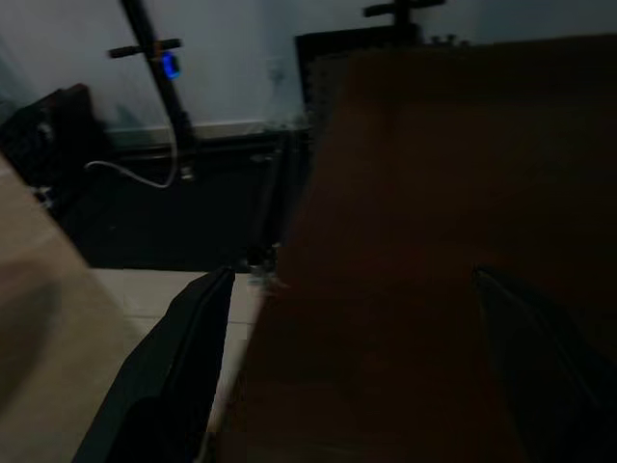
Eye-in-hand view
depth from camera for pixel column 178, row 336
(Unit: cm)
7.5
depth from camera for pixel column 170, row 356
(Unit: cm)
7.1
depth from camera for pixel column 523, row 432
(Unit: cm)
8.3
